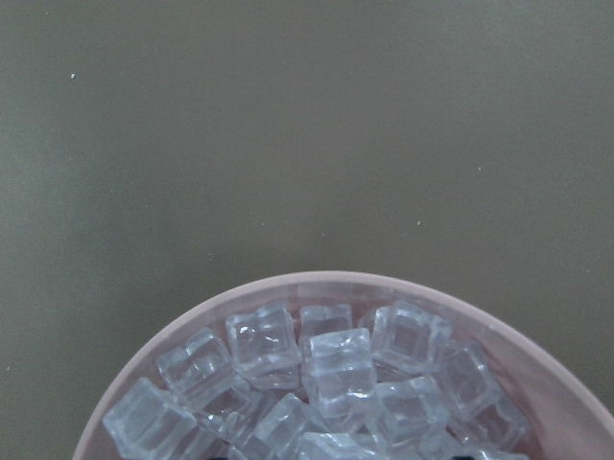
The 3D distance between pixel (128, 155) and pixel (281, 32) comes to 5.0 inches.
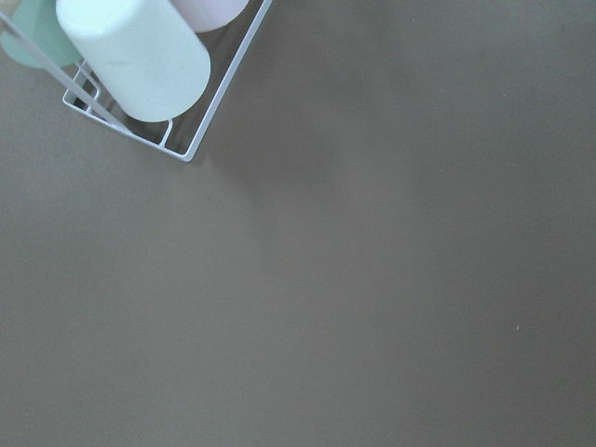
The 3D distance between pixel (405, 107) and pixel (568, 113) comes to 6.0 inches.
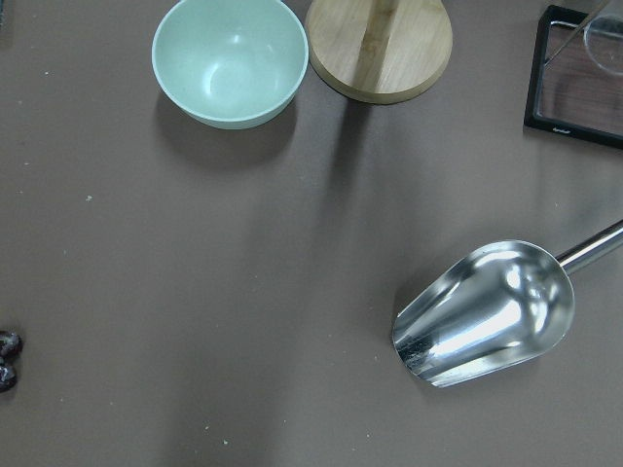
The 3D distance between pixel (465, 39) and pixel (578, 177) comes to 7.1 inches.
